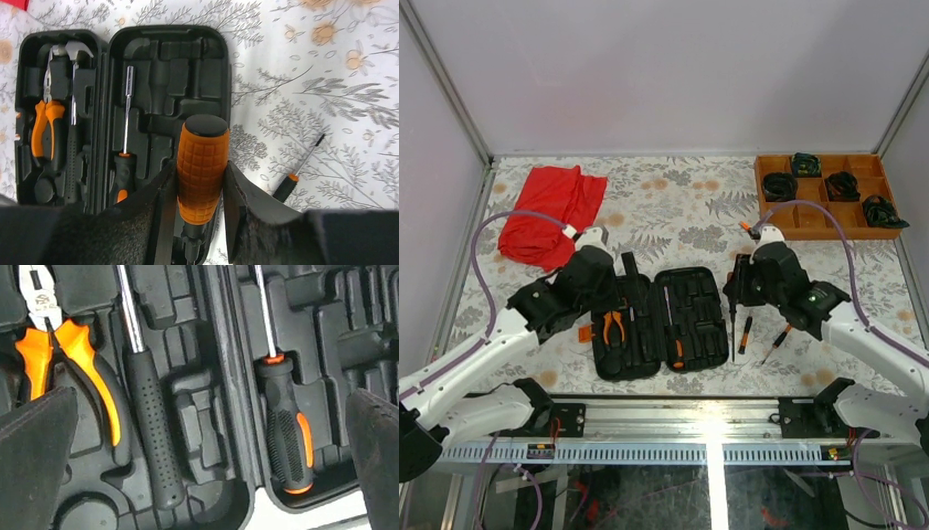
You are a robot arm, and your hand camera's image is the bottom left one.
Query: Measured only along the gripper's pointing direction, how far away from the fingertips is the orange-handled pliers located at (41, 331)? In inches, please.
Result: ~3.1 inches
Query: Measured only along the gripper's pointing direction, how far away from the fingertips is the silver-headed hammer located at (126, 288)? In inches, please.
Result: ~4.3 inches
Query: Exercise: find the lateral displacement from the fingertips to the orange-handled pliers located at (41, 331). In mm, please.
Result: 94 millimeters to the left
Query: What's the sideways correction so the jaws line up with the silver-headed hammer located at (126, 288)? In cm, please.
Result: 5.1 centimeters to the left
